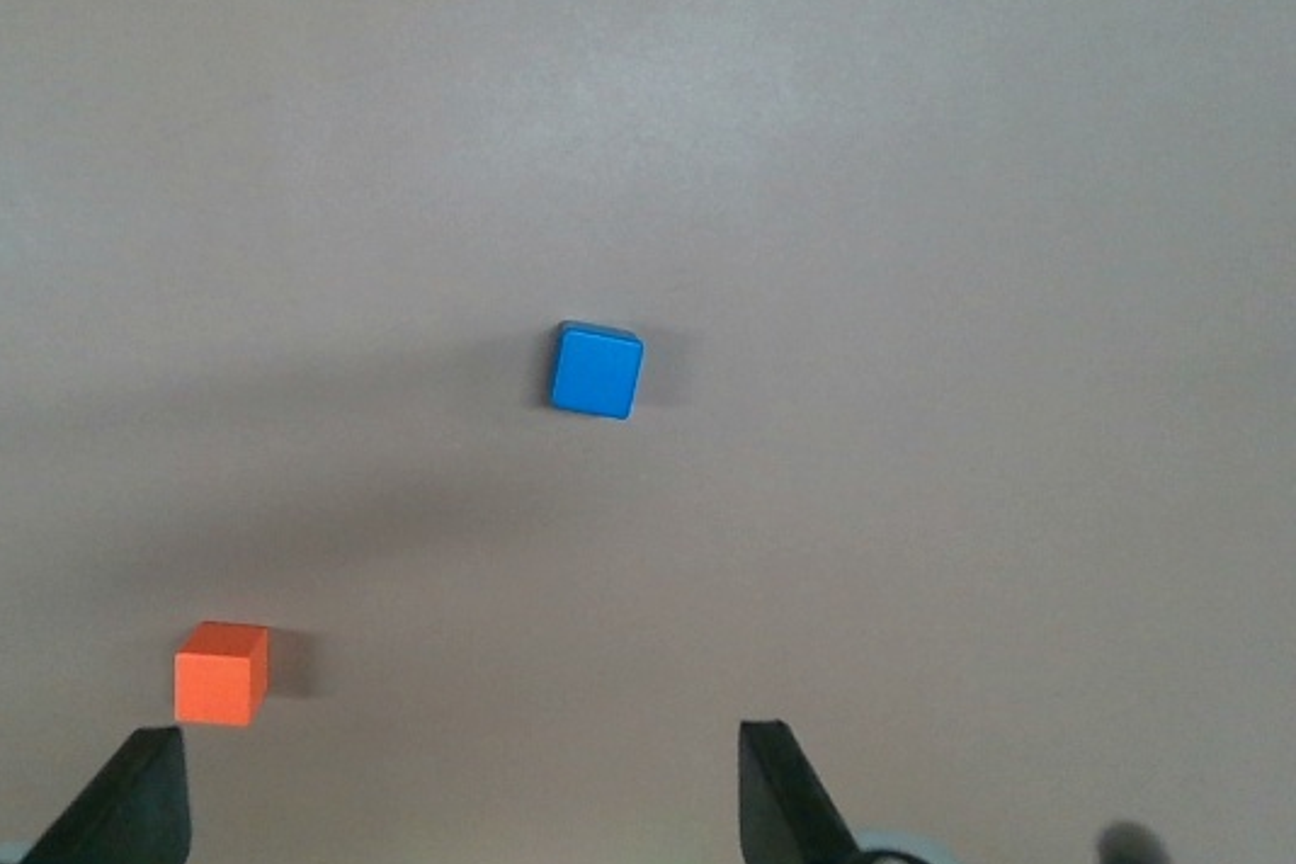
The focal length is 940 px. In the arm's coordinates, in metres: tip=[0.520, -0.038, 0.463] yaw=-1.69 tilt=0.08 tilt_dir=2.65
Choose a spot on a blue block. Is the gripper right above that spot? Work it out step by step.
Blue block: pixel (598, 357)
Spot straight below the gripper: (521, 355)
Error right in the picture ≈ 0.049 m
Error up in the picture ≈ 0.005 m
Picture right, in the arm's axes = (cos(yaw), sin(yaw)) = (cos(-1.69), sin(-1.69)) = (-0.119, -0.993)
Picture up, in the arm's axes = (-sin(yaw), cos(yaw)) = (0.993, -0.119)
Move = error right × picture right + error up × picture up = 0.049 × (-0.119, -0.993) + 0.005 × (0.993, -0.119) = (-0.001, -0.049) m
New position = tip + move = (0.520, -0.038) + (-0.001, -0.049) = (0.519, -0.087) m
Distance to move = √((-0.001)² + (-0.049)²) = 0.049 m
Lined up (within 0.02 m)? 0.049 ≥ 0.02, so no
